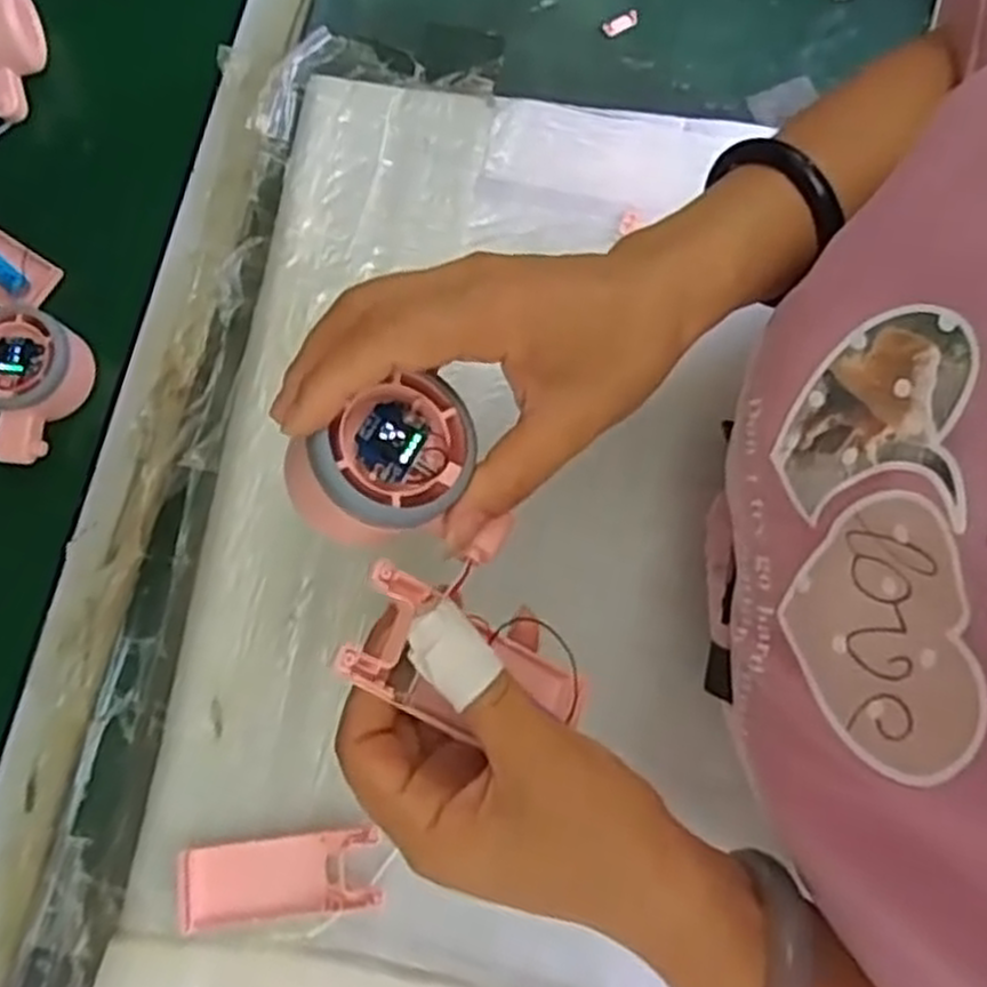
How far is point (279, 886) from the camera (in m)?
0.459
